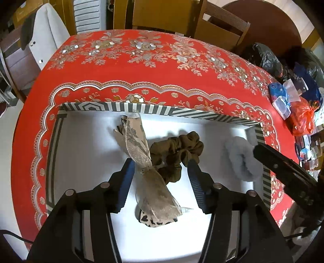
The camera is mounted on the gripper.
- Depth-wise, how much farther is the red floral tablecloth @ x=141, y=66 than the fluffy pale blue scrunchie @ x=241, y=160?
- 6.5 centimetres.
- Tell me if the olive scrunchie @ x=178, y=149 is nearer to the camera than 9 centimetres.
- No.
- Which is nearer in depth, the beige sheer ribbon bow @ x=141, y=154 or the striped-rim box @ x=154, y=110?
- The beige sheer ribbon bow, by the look of it.
- how far away is pixel x=104, y=65 from the camera in this shot
- Roughly 20.3 centimetres.
- Which has the larger distance to the camera, pixel x=156, y=180 or pixel x=116, y=106?
- Pixel x=116, y=106 is farther.
- Would you say pixel x=130, y=234 lies more than 5 centimetres from where the camera is?
- Yes.
